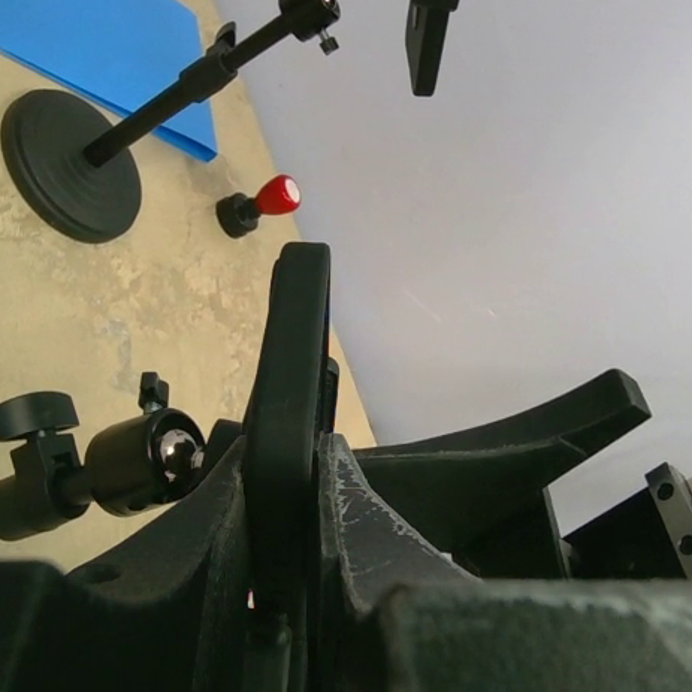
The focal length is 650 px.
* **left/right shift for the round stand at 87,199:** left by 15.7 centimetres
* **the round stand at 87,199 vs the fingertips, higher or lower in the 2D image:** higher
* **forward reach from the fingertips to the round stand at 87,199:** 28.7 centimetres
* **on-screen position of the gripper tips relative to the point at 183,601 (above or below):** above
